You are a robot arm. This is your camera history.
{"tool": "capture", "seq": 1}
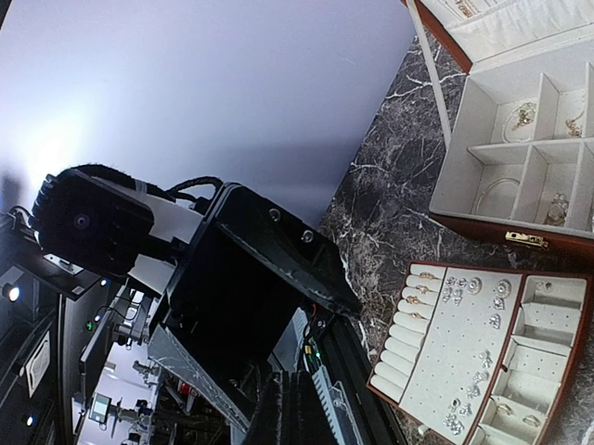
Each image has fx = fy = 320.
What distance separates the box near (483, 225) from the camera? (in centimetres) 22.7
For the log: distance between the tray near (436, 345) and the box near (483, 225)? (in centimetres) 11.8
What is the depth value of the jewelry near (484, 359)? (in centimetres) 20.2
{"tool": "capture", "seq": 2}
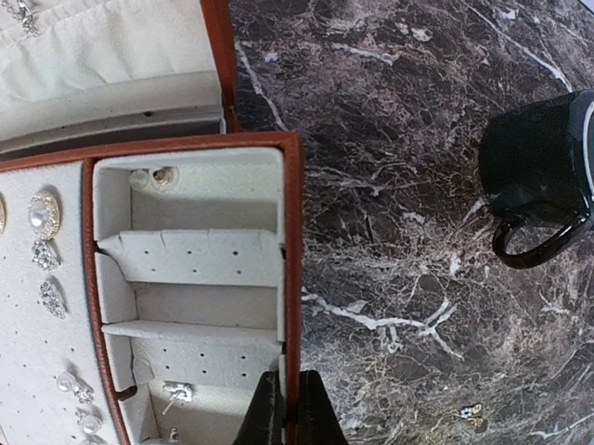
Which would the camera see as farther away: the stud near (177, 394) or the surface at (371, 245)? surface at (371, 245)
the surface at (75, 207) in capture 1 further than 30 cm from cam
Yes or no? No.
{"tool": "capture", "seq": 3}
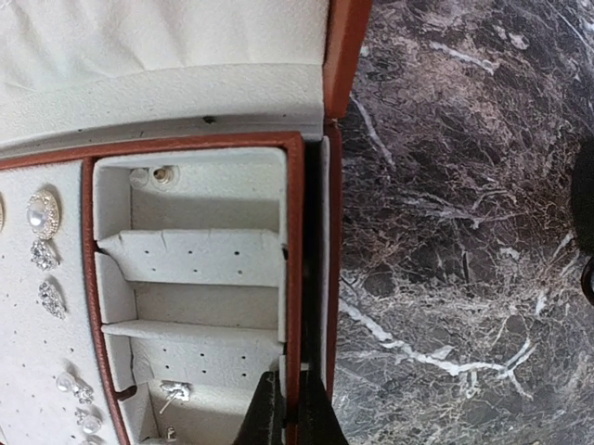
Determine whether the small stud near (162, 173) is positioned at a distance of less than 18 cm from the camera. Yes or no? Yes.
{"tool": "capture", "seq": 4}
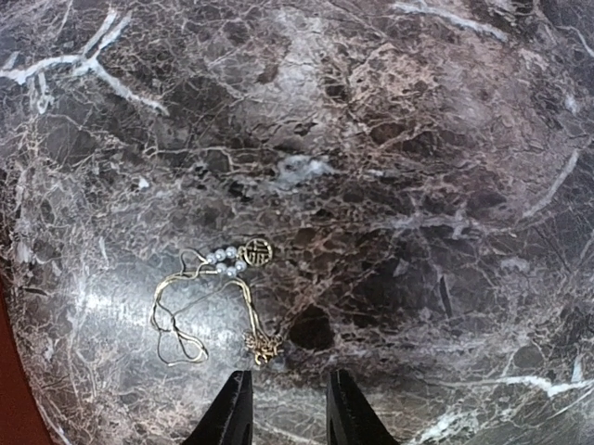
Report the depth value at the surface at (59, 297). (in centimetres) 11.3
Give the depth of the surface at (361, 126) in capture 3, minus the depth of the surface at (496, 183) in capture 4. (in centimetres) 4.9
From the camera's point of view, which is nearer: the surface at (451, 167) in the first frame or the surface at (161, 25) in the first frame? surface at (451, 167) in the first frame
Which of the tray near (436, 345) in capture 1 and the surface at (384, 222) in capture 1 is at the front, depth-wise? tray near (436, 345) in capture 1
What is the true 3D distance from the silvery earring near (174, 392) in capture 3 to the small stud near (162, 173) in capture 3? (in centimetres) 7.4
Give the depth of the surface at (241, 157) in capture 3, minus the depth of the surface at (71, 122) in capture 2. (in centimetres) -4.4
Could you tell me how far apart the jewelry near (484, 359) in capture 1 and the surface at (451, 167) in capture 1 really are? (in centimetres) 18.3
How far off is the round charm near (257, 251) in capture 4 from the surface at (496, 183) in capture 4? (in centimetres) 8.7
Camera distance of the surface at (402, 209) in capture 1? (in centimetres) 43.4
